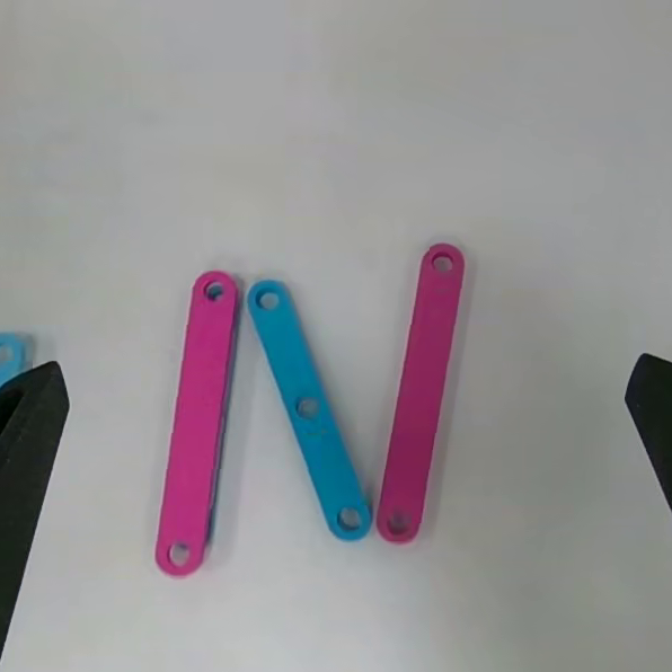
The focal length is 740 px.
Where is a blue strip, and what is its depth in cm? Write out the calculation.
Position in the image: (272, 308)
Edges: (262, 281), (357, 539)
Size in the image = sqrt((357 - 262)^2 + (539 - 281)^2) = 275 px
True size: about 11.8 cm
Distance = focal length * true size / size in the image = 740 * 11.8 / 275 = 31.8 cm
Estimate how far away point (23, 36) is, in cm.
37.0
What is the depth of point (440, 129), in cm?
33.0
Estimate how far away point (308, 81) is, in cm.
34.3
